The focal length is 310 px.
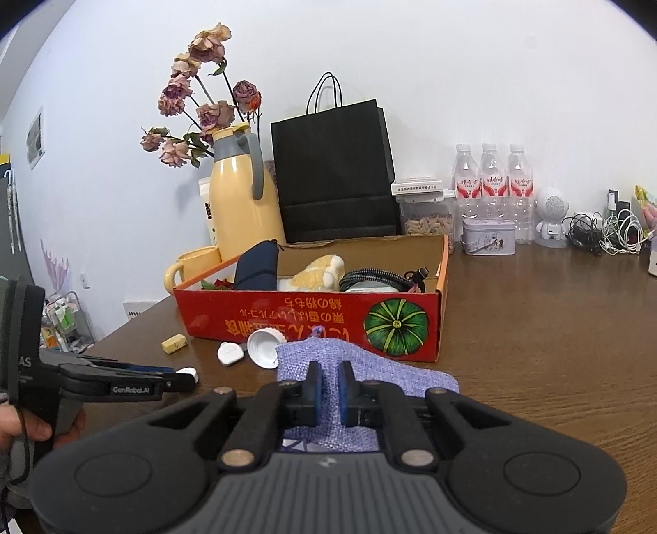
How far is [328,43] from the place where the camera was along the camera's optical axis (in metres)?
0.56

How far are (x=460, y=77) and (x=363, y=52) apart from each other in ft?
0.77

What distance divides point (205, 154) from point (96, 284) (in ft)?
3.69

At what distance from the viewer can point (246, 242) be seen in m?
0.56

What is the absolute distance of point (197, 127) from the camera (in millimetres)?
761

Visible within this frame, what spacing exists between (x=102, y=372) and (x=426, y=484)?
0.727 feet

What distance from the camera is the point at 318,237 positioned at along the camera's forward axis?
0.67m

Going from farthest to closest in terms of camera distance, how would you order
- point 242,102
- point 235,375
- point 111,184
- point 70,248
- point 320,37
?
point 70,248, point 111,184, point 320,37, point 242,102, point 235,375

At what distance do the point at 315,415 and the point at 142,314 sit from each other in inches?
22.46

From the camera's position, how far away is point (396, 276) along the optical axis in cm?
32.9

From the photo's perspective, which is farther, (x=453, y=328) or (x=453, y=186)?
(x=453, y=186)

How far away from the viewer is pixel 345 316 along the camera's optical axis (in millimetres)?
280

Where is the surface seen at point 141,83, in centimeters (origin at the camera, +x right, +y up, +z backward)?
(-67.8, 77.0, -74.4)

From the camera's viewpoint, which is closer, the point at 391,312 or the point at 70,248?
the point at 391,312

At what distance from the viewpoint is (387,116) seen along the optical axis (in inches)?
24.15

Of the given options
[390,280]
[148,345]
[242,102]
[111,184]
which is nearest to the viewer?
[390,280]

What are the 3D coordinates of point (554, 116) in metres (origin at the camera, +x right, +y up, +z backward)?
(0.525, 0.419, -0.470)

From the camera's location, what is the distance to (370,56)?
557mm

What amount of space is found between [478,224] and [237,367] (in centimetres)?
49.2

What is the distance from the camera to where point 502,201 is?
0.56 metres

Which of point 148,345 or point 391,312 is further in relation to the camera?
point 148,345

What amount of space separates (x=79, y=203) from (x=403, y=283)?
5.155 ft

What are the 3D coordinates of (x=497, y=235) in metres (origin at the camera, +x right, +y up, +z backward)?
(0.325, 0.117, -0.520)
